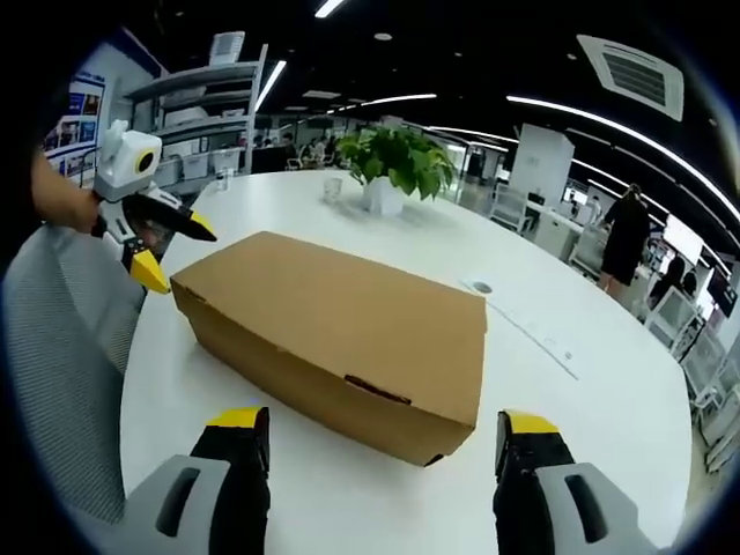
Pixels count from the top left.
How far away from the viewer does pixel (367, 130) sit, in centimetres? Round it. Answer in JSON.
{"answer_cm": 57}
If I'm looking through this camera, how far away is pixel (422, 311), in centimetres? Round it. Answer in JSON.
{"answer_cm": 20}
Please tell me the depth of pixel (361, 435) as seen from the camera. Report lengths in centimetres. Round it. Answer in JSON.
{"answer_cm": 17}
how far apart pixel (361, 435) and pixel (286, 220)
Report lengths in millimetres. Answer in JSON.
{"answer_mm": 595}
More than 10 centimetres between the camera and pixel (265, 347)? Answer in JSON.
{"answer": true}
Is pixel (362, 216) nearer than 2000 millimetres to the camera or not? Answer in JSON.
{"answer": true}
